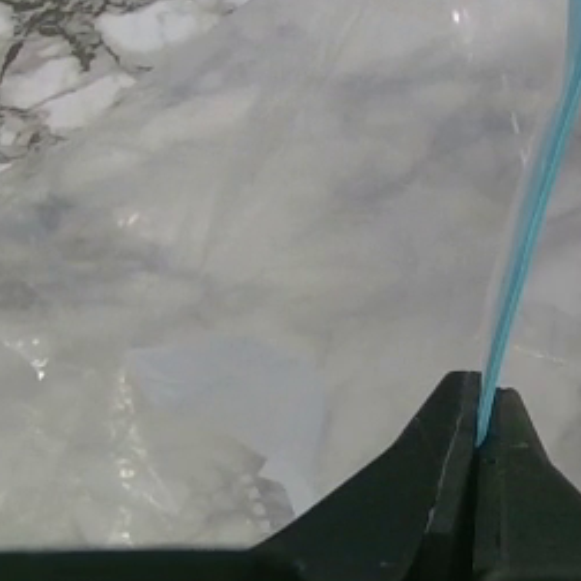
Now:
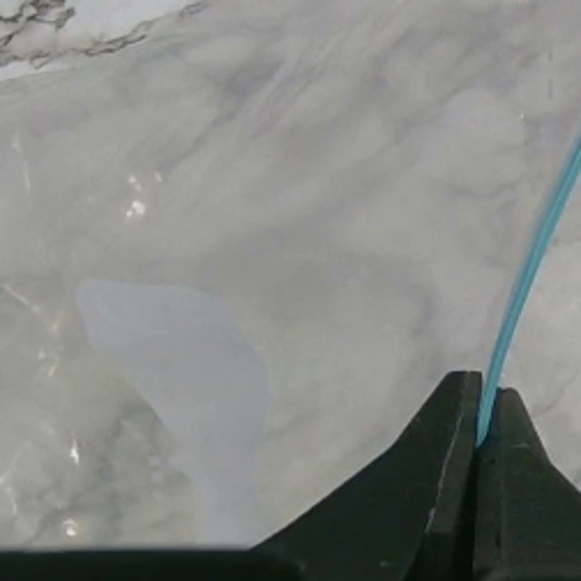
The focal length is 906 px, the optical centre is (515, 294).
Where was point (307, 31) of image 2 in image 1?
[525, 84]
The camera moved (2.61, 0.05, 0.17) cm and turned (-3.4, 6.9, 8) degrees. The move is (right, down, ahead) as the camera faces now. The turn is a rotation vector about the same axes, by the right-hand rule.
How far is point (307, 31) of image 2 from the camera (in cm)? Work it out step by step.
Match in image 1: (525, 84)
Lens distortion: small
Without the rotation = (525, 84) rotated by (3.4, -6.9, -8) degrees = (381, 33)
Disparity in x = 381 − 307 = 74 px
Pixels from centre = 381 − 515 = -134 px
Depth = (focal length × move right − pixels from centre × move ahead) ÷ disparity = (906 × 2.61 − (-134) × 0.17) ÷ 74 = (2364.66 − (-22.78)) ÷ 74 = 2387.44 ÷ 74 = 32.3 cm
